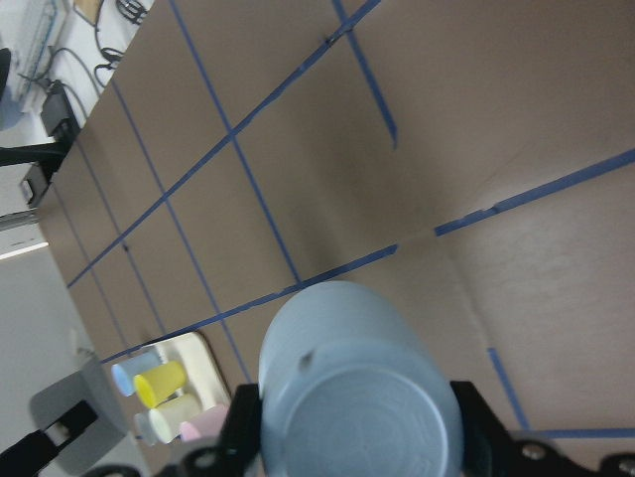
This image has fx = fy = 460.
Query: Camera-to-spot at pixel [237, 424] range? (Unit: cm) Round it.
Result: 13 centimetres
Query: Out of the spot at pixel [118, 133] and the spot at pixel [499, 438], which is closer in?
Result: the spot at pixel [499, 438]
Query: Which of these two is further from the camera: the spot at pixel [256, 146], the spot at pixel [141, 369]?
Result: the spot at pixel [141, 369]
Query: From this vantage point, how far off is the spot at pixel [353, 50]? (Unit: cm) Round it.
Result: 49 centimetres
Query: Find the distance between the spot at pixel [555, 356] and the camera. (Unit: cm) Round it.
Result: 45 centimetres
